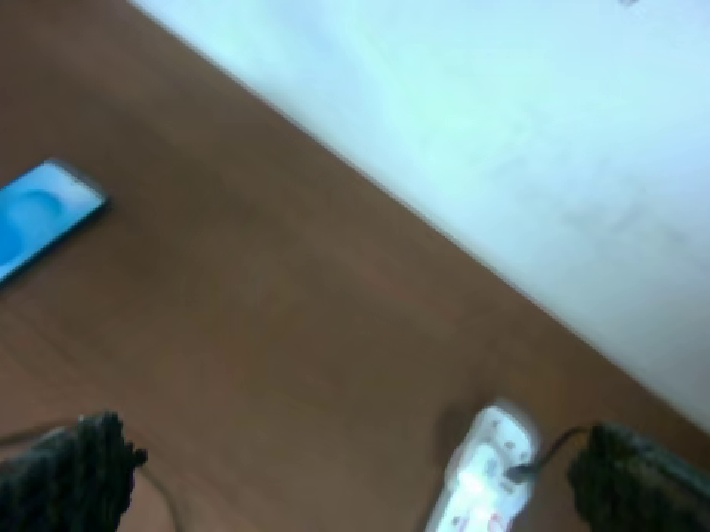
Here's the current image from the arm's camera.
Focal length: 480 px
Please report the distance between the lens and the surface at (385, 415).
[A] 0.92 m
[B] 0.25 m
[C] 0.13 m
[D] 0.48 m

[D] 0.48 m

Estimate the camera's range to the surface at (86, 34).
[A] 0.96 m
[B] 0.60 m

[B] 0.60 m

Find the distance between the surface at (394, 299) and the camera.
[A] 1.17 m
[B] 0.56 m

[B] 0.56 m

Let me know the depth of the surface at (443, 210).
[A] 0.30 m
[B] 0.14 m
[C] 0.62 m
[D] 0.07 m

[C] 0.62 m

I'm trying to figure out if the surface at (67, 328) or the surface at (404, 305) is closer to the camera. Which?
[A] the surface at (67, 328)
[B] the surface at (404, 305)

[A] the surface at (67, 328)

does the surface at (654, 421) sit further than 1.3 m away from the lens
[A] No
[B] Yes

[A] No

